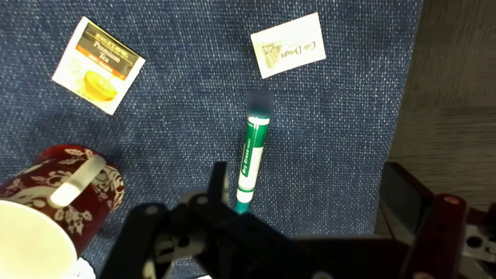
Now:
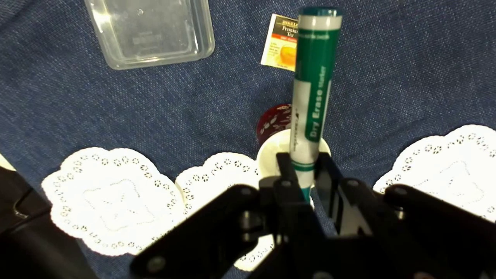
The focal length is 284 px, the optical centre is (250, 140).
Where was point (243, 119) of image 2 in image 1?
[15, 144]
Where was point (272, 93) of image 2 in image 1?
[66, 125]
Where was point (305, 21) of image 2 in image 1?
moved
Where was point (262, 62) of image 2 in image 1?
[54, 78]
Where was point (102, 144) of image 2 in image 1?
out of view
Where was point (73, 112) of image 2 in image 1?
out of view
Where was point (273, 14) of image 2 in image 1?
[85, 18]
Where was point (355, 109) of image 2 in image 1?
[180, 189]
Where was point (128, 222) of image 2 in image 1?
out of view
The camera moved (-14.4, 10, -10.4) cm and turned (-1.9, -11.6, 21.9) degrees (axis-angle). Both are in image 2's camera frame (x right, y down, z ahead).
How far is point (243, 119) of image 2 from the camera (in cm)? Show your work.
Match in image 1: (15, 144)
Lens distortion: small
Corrected for the turn = (15, 144) rotated by (1.9, 11.6, -21.9) degrees = (112, 201)
Parallax in x = 112 - 243 = -131 px
Pixels from centre = 112 - 250 = -138 px
Depth = (focal length * move right - pixels from centre * move ahead) / parallax = (284 * (-14.4) - (-138) * (-10.4)) / (-131) = (-4089.6 - 1435.2) / (-131) = -5524.8 / (-131) = 42.2 cm
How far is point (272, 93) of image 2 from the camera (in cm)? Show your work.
Match in image 1: (66, 125)
Lens distortion: small
Corrected for the turn = (66, 125) rotated by (1.9, 11.6, -21.9) degrees = (143, 170)
Parallax in x = 143 - 272 = -129 px
Pixels from centre = 143 - 250 = -107 px
Depth = (focal length * move right - pixels from centre * move ahead) / parallax = (284 * (-14.4) - (-107) * (-10.4)) / (-129) = (-4089.6 - 1112.8) / (-129) = -5202.4 / (-129) = 40.3 cm
